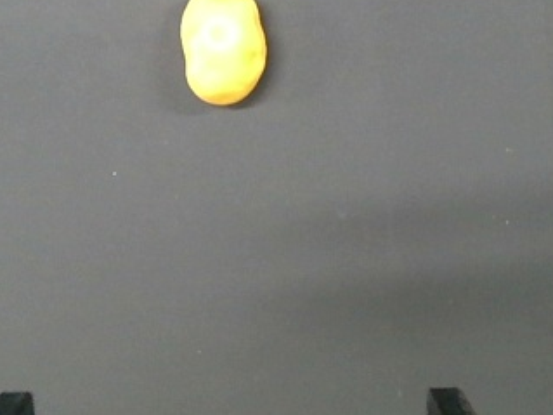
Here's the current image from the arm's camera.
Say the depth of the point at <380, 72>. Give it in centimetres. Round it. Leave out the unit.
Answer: 57
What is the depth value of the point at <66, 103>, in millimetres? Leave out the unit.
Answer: 573
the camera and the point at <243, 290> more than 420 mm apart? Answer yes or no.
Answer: Yes
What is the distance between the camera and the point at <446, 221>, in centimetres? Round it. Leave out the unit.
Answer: 60
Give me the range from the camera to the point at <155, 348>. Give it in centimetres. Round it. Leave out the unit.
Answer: 63
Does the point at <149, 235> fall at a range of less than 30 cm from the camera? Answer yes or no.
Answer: No
